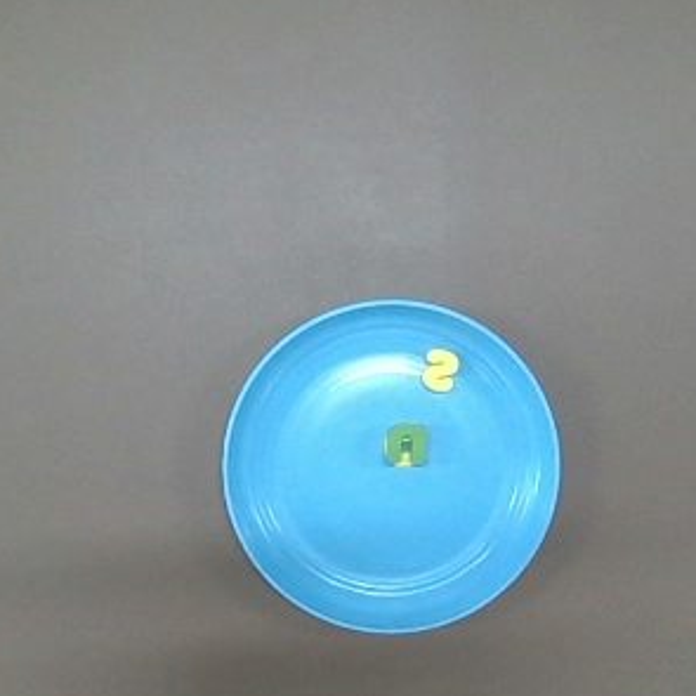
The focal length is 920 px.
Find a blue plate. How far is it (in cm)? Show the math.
Position in the image: (390, 442)
Edge pixels: (225, 465), (557, 465)
Apparent size = 557 - 225 = 332 px
Physical size ≈ 19.5 cm
Distance from the camera = focal length * physical size / apparent size = 920 * 19.5 / 332 = 54.0 cm
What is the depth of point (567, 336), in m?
0.55
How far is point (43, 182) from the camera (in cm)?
54.0
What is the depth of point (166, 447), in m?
0.56
